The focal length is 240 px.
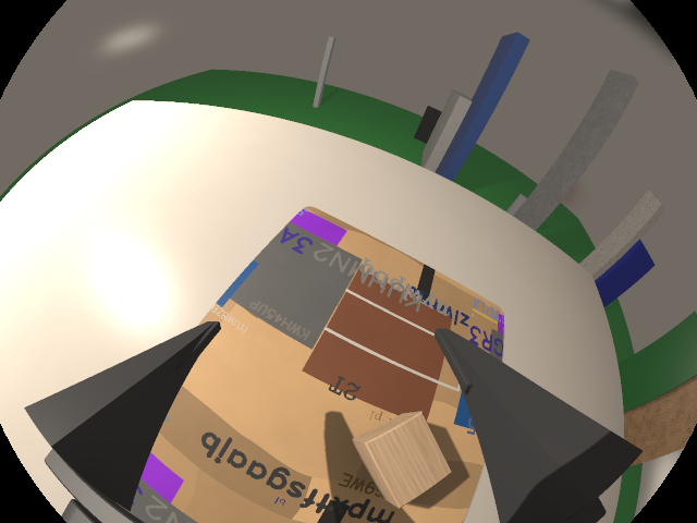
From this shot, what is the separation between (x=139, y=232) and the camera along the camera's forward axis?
0.571 feet

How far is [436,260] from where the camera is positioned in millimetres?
249

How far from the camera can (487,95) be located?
109.6 cm

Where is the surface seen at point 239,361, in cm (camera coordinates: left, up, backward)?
(7.4, -6.8, -14.1)

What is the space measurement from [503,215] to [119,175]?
2.081 ft

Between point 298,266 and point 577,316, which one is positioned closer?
point 298,266

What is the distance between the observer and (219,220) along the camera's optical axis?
0.685ft

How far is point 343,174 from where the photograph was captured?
0.30 metres

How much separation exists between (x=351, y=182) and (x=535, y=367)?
322 millimetres

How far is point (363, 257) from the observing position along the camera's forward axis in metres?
0.22

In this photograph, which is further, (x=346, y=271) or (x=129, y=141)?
(x=129, y=141)

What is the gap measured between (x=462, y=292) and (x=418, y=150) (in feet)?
8.37

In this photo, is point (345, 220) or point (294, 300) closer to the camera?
point (294, 300)

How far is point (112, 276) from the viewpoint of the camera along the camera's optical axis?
0.14 metres

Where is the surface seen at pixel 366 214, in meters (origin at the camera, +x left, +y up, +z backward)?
(-0.020, 0.053, -0.266)

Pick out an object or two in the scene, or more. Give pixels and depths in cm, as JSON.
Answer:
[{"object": "block", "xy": [402, 458], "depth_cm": 10.2}]

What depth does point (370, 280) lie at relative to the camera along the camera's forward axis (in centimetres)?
21.0

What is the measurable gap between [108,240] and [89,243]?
0.03 metres
